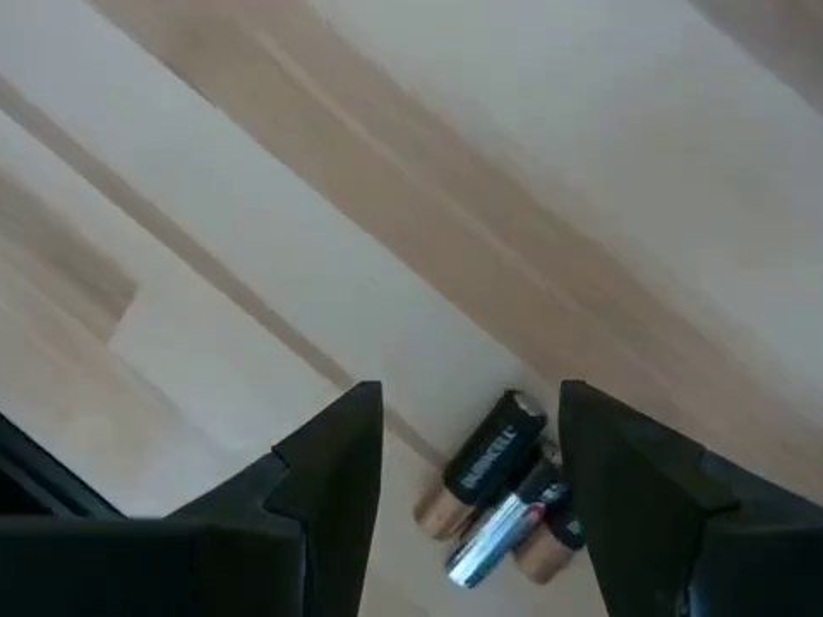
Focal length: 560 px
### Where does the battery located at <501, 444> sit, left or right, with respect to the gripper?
right

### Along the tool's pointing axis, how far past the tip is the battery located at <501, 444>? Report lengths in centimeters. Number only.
3.9

